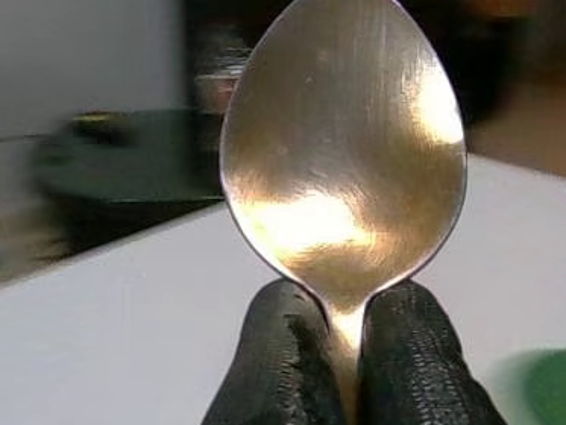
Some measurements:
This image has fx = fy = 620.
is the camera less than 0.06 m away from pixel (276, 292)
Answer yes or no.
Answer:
No
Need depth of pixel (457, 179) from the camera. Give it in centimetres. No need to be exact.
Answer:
That's 11 cm.
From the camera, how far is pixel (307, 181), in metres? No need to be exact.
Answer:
About 0.11 m from the camera.
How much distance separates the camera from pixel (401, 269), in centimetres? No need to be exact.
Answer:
Pixel (401, 269) sits about 10 cm away.
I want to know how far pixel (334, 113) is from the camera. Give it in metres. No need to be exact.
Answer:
I'd estimate 0.11 m.
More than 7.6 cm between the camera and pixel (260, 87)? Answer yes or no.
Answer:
Yes
